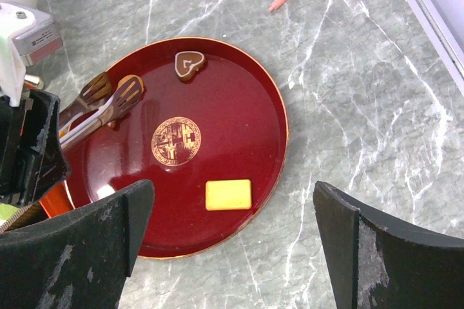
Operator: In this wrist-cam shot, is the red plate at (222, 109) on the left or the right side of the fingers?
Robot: left
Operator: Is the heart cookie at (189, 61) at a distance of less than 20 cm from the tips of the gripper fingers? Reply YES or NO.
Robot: NO
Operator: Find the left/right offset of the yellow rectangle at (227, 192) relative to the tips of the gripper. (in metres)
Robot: 0.014 to the left
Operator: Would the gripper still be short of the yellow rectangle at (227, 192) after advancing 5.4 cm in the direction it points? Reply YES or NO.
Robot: YES
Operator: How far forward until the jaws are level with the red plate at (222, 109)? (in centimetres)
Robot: 21.1
